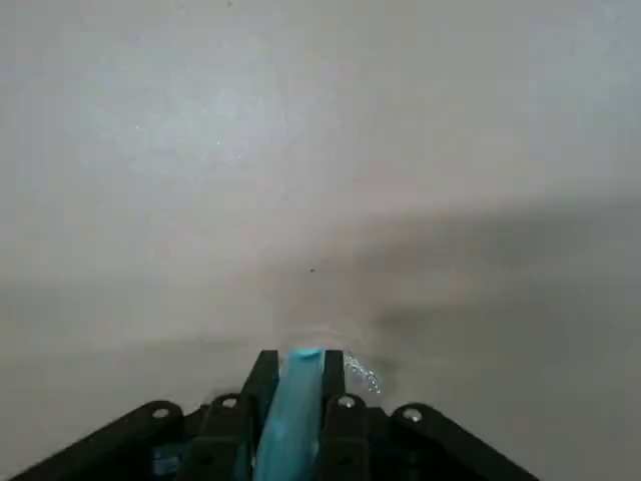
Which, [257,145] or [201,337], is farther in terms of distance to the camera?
[201,337]

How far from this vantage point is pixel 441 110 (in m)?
0.226

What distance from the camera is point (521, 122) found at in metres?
0.224

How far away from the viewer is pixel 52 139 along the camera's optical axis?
247mm

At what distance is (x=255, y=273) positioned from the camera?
25.3cm

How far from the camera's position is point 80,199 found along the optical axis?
0.828 feet

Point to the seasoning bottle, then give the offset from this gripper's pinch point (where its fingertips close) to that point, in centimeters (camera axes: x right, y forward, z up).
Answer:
(291, 419), offset (-0.3, -1.7, -1.2)

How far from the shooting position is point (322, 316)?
0.836ft

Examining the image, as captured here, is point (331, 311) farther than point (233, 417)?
Yes

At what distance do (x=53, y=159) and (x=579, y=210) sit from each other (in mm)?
330

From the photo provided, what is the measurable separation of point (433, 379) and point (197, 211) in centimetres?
18.9

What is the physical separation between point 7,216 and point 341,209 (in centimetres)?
22.3

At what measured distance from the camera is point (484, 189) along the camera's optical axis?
0.233 metres

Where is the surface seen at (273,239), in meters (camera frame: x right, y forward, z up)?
(-0.031, 0.248, 0.004)

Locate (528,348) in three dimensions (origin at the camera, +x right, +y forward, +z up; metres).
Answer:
(0.133, 0.248, -0.066)

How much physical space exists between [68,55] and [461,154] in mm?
246

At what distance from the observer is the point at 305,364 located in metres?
0.175
